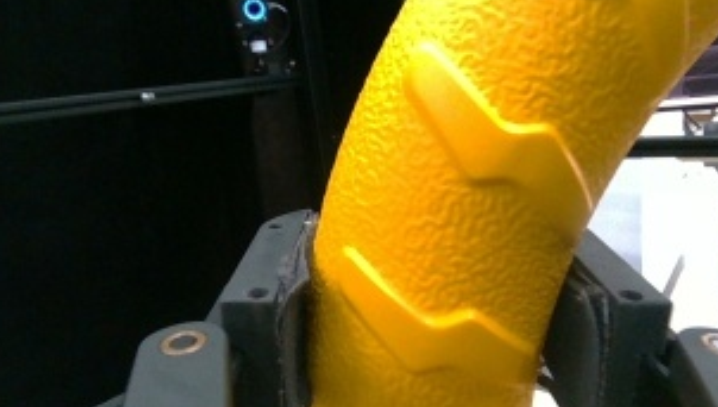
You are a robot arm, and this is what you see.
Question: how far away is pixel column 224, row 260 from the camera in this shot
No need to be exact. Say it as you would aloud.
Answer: one hundred fifty-five centimetres

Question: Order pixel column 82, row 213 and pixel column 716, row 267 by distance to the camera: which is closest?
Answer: pixel column 82, row 213

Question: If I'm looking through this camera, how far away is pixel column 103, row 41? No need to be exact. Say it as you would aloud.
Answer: one hundred twenty-four centimetres

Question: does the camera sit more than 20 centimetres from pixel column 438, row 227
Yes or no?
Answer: no

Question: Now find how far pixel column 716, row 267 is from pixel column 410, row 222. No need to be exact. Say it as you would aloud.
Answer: two hundred thirty-three centimetres

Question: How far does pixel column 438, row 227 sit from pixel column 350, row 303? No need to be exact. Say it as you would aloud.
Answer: two centimetres

